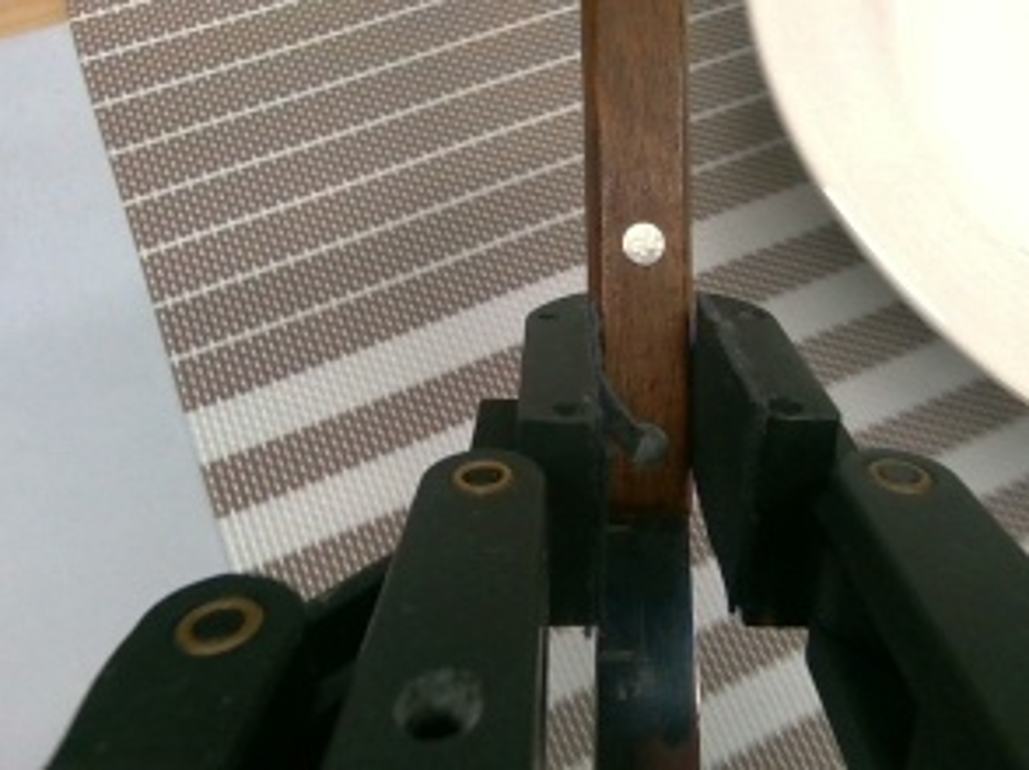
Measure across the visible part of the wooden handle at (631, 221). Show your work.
Physical size ≈ 1.2 cm
Edge pixels: (588, 222), (686, 221)
Size in pixels = √((686 - 588)² + (222 - 221)²) = 98 px
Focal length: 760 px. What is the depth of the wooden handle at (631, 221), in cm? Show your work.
Distance = focal length · physical size / size in pixels = 760 · 1.2 / 98 = 9.3 cm
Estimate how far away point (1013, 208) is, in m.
0.169
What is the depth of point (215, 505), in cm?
15.0
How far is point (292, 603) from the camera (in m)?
0.060
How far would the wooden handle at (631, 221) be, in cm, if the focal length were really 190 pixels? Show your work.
Distance = focal length · physical size / size in pixels = 190 · 1.2 / 98 = 2.3 cm
